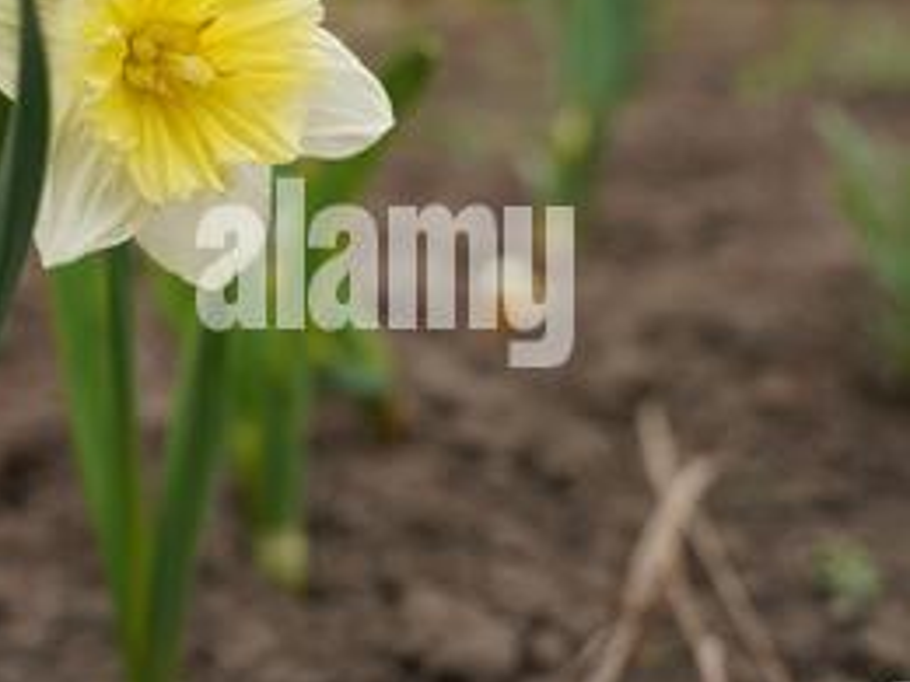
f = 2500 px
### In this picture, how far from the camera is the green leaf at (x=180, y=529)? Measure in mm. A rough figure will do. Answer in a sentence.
Seen from the camera, the green leaf at (x=180, y=529) lies at a depth of 510 millimeters.

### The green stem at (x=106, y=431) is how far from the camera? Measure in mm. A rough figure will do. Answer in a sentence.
The estimated depth of the green stem at (x=106, y=431) from the camera is 510 millimeters.

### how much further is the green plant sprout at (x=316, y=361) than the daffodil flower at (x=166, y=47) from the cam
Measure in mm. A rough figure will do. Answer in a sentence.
The extra depth of the green plant sprout at (x=316, y=361) over the daffodil flower at (x=166, y=47) is 245 millimeters.

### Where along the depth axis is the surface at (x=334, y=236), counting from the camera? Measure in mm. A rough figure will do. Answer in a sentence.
The image puts the surface at (x=334, y=236) at a depth of 536 millimeters.

